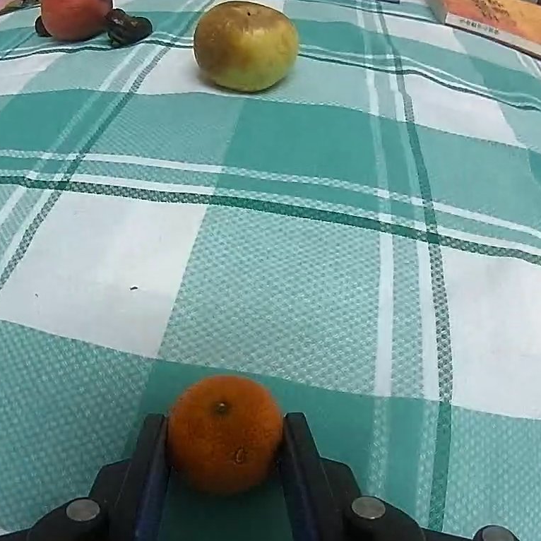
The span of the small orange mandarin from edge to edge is 3cm.
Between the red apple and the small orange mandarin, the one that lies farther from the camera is the red apple.
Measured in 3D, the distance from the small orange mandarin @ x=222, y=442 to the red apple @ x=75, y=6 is 36cm.
